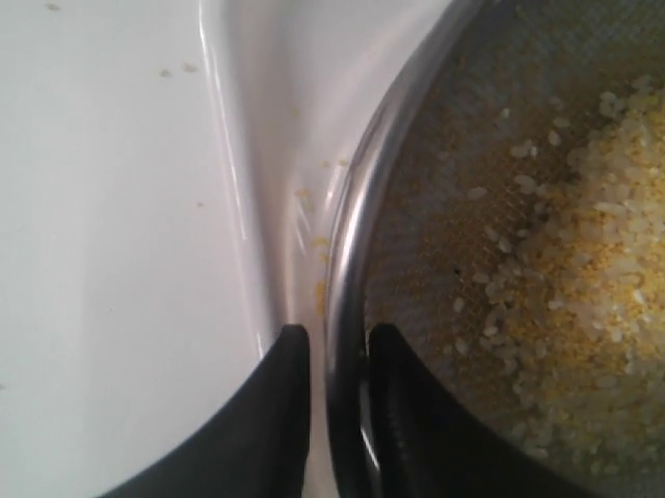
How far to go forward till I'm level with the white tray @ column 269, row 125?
2.9cm
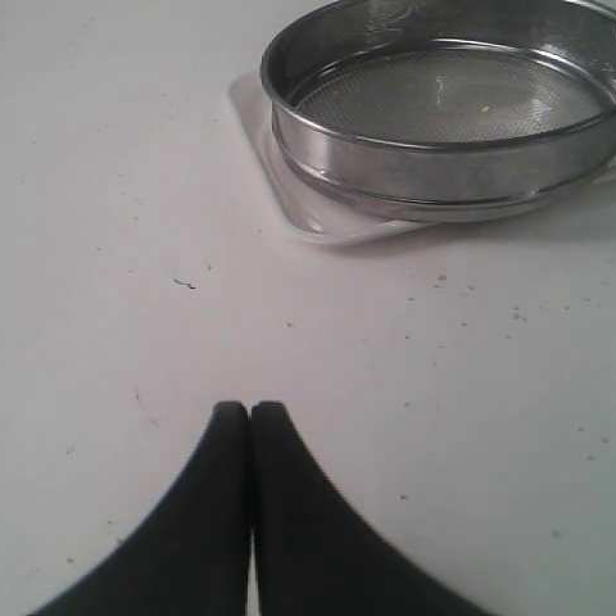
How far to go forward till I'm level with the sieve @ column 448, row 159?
18.7cm
